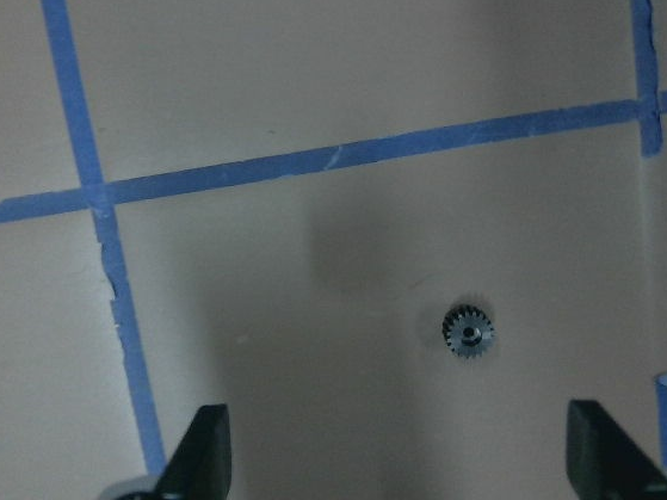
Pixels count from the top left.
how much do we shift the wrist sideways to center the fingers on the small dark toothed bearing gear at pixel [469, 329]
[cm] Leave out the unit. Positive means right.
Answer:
4.0
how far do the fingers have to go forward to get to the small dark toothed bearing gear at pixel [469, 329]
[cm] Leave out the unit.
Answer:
8.9
